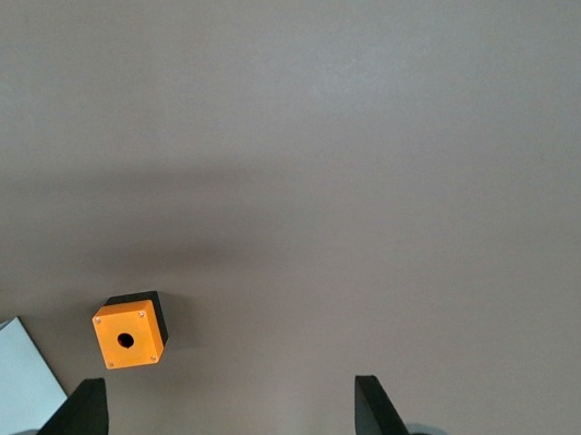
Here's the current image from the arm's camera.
**Question:** How about the orange box @ (129, 324), does it exceed 5cm across? Format: JSON
**Answer:** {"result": true}

**Question:** depth of the orange box @ (129, 324)
Report lengths in cm. Format: JSON
**Answer:** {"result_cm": 53.8}

